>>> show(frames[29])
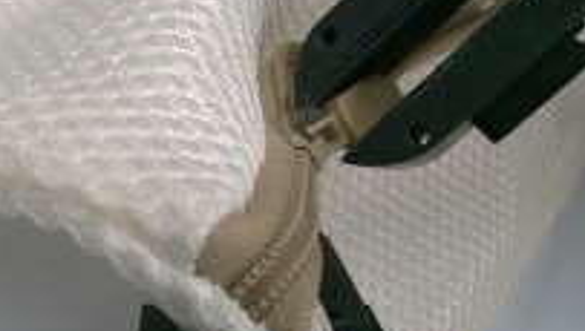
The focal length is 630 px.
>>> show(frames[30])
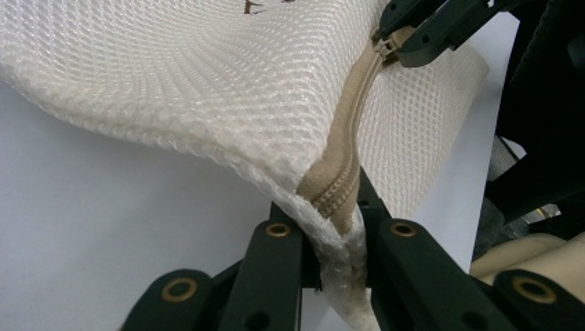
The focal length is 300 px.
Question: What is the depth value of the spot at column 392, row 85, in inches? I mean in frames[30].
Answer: Close to 6.2 inches.

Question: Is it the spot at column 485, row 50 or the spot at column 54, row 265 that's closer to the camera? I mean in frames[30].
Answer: The spot at column 54, row 265, I think.

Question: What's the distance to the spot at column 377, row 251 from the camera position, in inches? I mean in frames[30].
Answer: Its depth is about 2.6 inches.

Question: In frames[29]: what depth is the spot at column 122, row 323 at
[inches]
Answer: The depth is 4.3 inches.

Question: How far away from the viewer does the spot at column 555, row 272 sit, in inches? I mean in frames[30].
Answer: About 8.4 inches from the camera.

